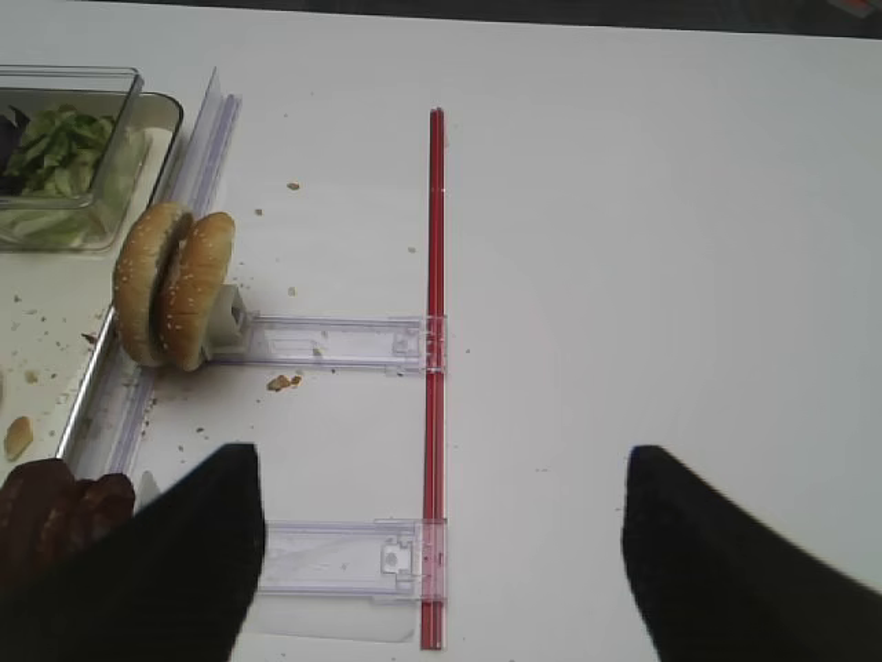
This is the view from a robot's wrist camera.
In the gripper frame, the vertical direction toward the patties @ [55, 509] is down.
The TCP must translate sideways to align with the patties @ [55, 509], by 15.7 centimeters left.
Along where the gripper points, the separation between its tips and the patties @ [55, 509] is 12.8 centimeters.
